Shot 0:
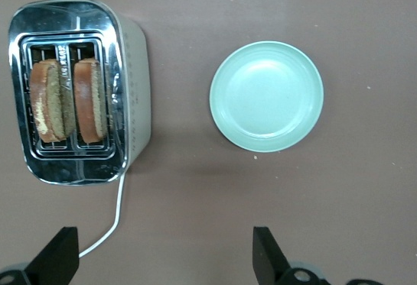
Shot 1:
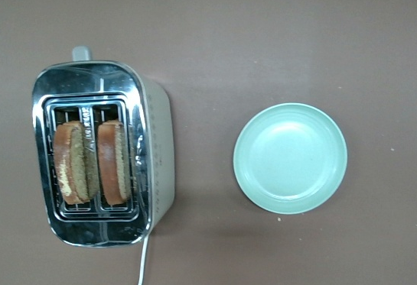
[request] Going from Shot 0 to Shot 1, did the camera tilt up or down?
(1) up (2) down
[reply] (1)
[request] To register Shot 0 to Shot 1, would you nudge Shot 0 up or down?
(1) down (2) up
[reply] (1)
